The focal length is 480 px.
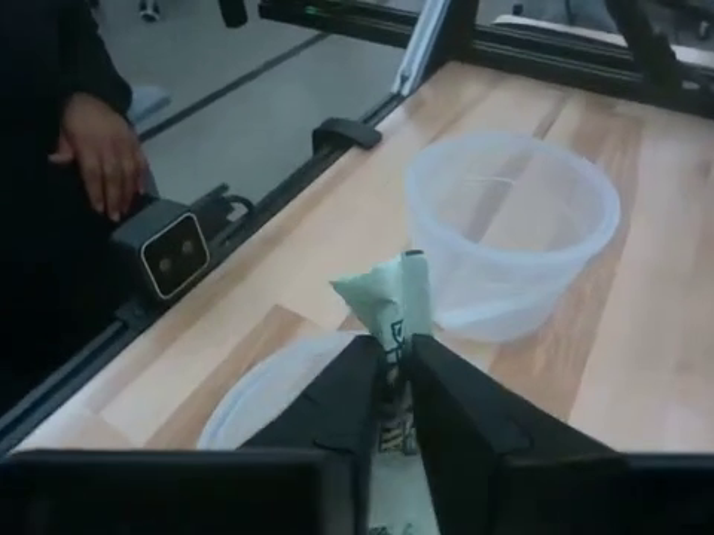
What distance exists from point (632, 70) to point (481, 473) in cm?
56.8

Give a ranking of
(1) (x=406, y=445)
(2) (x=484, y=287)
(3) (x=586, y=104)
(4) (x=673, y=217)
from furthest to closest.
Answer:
1. (3) (x=586, y=104)
2. (4) (x=673, y=217)
3. (2) (x=484, y=287)
4. (1) (x=406, y=445)

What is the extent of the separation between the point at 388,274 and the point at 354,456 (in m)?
0.05

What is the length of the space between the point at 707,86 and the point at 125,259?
542 mm

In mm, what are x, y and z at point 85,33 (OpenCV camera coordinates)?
(-335, -289, 583)

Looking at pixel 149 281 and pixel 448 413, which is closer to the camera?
pixel 448 413

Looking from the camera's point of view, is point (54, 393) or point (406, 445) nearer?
point (406, 445)

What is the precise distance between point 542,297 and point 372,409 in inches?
7.42

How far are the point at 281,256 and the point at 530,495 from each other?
295 mm

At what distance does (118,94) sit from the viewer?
61.9 centimetres

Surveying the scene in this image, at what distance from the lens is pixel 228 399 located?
0.526 feet

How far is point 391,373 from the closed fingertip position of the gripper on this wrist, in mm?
6

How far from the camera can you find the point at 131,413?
0.817ft

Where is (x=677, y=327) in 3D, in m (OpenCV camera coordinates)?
(0.194, 0.036, 0.294)

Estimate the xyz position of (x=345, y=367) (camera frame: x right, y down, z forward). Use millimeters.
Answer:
(-2, 18, 85)

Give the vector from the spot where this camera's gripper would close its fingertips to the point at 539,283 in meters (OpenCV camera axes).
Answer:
(0.078, -0.012, 0.121)

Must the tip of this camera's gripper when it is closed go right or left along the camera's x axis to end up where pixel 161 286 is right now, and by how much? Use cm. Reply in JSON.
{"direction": "left", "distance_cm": 12.4}

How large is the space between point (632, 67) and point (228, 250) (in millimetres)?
458

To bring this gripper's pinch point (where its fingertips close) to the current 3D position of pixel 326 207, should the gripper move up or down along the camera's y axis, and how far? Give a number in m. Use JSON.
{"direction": "up", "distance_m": 0.066}

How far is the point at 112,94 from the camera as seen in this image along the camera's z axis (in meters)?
0.61

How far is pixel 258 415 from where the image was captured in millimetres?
161

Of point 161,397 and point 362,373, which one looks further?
point 161,397

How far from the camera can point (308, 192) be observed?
38.8cm

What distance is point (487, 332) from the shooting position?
0.28 metres

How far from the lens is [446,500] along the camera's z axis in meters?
0.08

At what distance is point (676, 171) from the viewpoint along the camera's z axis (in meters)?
0.41

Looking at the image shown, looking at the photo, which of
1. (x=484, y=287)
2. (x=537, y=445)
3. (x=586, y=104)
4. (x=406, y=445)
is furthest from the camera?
(x=586, y=104)
